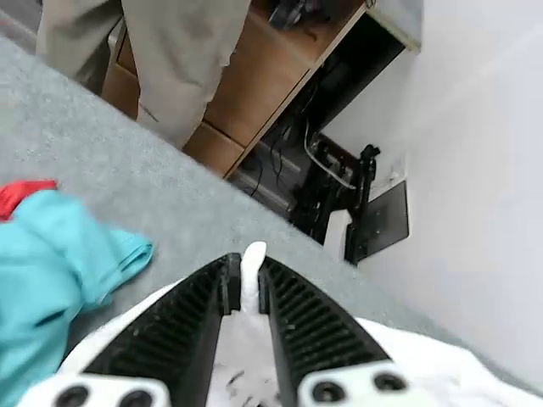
- point (156, 279) distance from viewpoint: 0.421 meters
- farther of point (311, 269) and point (539, 87): point (539, 87)
- distance from camera to point (284, 293): 0.107 meters
- point (451, 300) depth from viewpoint: 0.797 meters
- distance between point (284, 293) and point (539, 87): 0.950 meters
